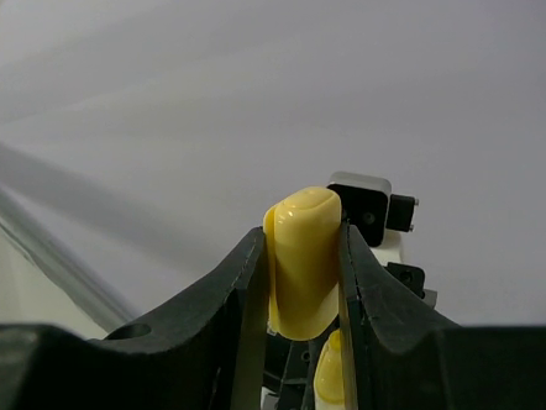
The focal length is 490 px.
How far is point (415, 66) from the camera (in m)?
0.62
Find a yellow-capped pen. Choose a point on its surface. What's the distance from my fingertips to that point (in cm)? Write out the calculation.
Where the fingertips would meet: at (305, 237), depth ≈ 14.9 cm
Yellow-capped pen: at (302, 225), depth ≈ 13.0 cm
Forward = object depth − fingertip depth = 13.0 − 14.9 = -1.9 cm
Right of the fingertips ≈ 0.0 cm
Down from the fingertips ≈ -0.6 cm
Distance = √(forward² + right² + down²) = √((-1.9)² + 0.0² + (-0.6)²) = 2.0 cm
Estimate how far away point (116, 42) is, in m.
0.69
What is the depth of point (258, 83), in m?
0.67
